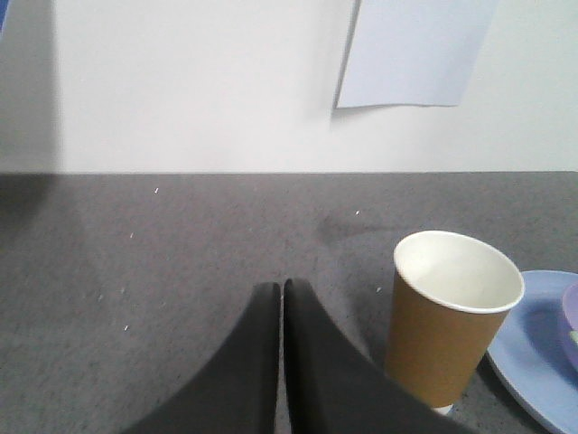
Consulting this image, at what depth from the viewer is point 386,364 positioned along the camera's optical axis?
380 millimetres

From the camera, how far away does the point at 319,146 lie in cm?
69.8

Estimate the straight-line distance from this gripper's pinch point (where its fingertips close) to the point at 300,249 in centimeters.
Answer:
41.7

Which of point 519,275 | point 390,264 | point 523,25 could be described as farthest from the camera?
point 523,25

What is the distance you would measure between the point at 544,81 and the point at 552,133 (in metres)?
0.10

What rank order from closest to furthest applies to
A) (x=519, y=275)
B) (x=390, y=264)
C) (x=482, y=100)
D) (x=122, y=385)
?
(x=519, y=275), (x=122, y=385), (x=390, y=264), (x=482, y=100)

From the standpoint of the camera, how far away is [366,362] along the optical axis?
0.08m

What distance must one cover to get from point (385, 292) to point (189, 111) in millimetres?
374

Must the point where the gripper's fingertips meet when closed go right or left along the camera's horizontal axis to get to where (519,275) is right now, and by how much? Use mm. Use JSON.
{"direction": "right", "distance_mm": 175}

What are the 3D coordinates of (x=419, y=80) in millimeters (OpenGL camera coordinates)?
(206, 171, -653)

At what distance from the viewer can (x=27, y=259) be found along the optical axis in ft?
1.61

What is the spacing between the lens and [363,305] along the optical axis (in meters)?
0.46

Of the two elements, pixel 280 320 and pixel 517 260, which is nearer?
pixel 280 320

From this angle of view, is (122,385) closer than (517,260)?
Yes

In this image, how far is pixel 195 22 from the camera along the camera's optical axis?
0.59m

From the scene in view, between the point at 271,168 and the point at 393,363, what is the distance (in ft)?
1.32

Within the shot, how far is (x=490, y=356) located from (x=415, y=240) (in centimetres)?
12.9

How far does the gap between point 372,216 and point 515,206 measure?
22.6 centimetres

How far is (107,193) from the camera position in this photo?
2.000 ft

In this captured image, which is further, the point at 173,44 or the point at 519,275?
the point at 173,44

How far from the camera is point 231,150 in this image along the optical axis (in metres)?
0.69

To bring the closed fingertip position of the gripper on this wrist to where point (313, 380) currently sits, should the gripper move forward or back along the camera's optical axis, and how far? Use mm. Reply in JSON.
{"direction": "back", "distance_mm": 48}

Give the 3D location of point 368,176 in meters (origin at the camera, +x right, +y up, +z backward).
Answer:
(0.144, 0.033, -0.707)

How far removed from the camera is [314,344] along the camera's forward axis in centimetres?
8.3

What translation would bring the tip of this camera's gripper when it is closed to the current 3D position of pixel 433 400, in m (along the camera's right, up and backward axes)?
(0.121, -0.127, -0.228)

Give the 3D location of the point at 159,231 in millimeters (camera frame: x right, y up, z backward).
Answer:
(-146, -42, -545)

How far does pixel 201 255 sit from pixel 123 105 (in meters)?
0.27
